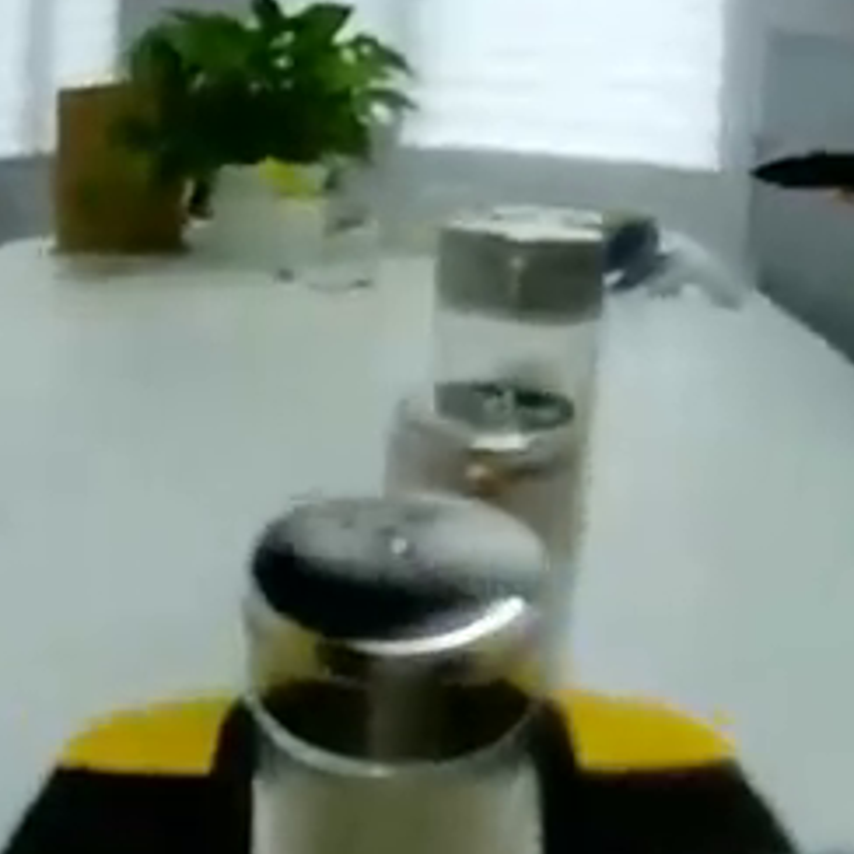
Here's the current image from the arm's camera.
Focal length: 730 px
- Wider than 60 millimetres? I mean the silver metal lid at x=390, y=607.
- No
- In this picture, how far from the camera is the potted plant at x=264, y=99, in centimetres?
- 87.2 centimetres
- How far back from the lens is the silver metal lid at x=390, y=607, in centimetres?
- 9.2 centimetres
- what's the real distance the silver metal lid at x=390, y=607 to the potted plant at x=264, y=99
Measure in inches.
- 34.9 inches
